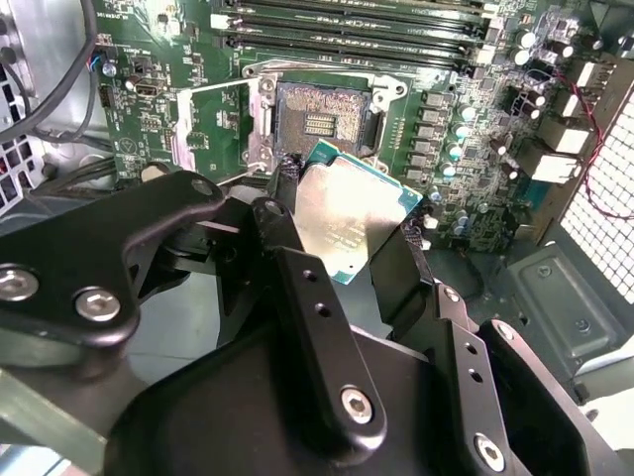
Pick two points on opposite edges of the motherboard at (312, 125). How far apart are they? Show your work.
Real size ≈ 30.7 cm
Edge pixels: (109, 125), (589, 125)
Apparent size = 589 − 109 = 480 px
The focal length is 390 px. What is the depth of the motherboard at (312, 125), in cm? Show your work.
Distance from the camera = focal length × real size ÷ apparent size = 390 × 30.7 ÷ 480 = 24.9 cm
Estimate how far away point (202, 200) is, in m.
0.10
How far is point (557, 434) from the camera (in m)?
0.09
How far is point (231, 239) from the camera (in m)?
0.11
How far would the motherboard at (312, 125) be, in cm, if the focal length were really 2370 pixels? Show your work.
Distance from the camera = focal length × real size ÷ apparent size = 2370 × 30.7 ÷ 480 = 151.6 cm
